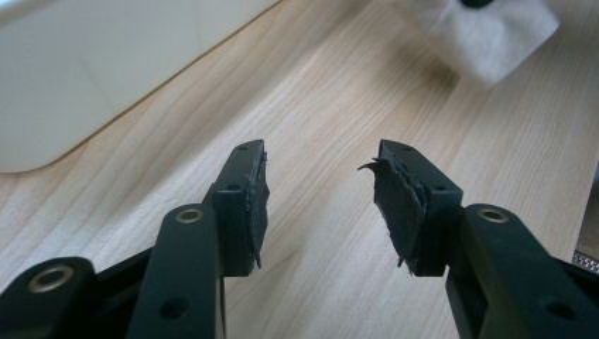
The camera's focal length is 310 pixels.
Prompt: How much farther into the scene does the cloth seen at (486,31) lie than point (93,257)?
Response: My estimate is 1.1 in.

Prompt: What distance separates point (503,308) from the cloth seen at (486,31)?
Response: Around 6.1 in, point to point.

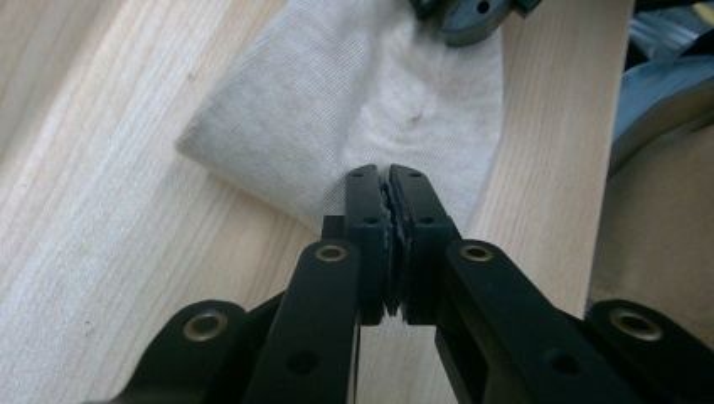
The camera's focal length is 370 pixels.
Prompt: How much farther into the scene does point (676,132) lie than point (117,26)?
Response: My estimate is 3.6 in.

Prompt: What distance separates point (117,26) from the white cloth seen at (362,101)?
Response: Around 3.4 in, point to point.

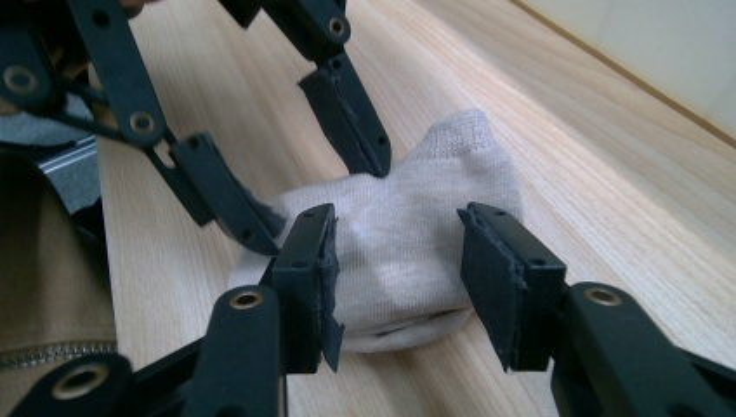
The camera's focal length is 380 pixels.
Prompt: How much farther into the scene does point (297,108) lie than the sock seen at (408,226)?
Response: My estimate is 3.7 in.

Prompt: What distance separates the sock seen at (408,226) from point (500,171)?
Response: Around 1.0 in, point to point.

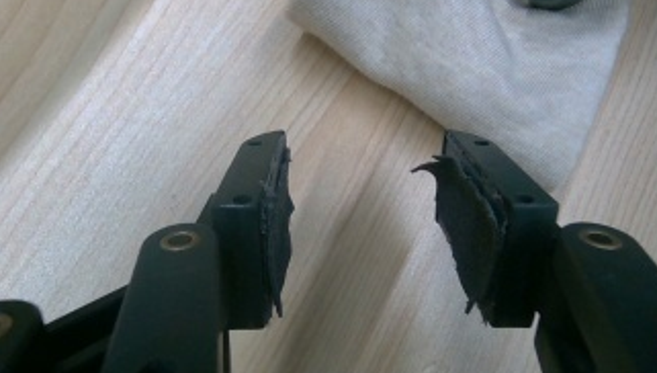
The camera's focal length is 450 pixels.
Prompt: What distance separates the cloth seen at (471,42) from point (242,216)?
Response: Around 3.2 in, point to point.

